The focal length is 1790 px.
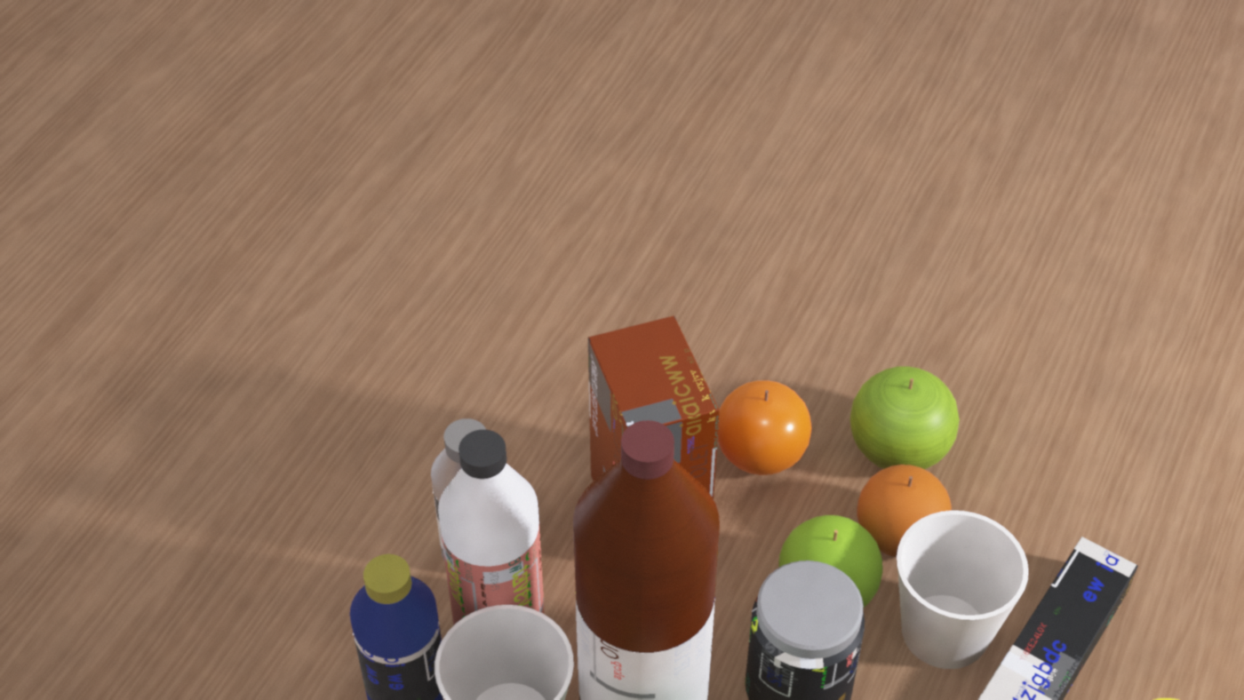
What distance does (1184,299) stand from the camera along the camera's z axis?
4.930ft

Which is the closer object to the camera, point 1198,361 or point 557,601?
point 557,601

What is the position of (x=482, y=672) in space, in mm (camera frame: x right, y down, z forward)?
(-97, 224, 1243)

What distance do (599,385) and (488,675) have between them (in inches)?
8.55

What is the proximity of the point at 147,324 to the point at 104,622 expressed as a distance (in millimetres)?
289

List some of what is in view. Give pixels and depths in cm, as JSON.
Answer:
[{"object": "cup", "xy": [958, 583], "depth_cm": 129.6}]

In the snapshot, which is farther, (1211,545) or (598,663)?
(1211,545)

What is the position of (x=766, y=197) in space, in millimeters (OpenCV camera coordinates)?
(128, -135, 1583)

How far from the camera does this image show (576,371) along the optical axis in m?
1.451

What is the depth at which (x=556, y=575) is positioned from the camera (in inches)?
52.09

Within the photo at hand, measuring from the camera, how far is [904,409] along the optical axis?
1332 millimetres

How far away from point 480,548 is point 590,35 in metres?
0.716

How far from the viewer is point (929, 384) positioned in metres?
1.347

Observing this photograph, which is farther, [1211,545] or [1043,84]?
[1043,84]

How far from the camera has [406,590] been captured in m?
1.154

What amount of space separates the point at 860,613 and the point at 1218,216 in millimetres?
612

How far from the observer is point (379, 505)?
1365 mm

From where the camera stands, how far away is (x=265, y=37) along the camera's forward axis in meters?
1.726
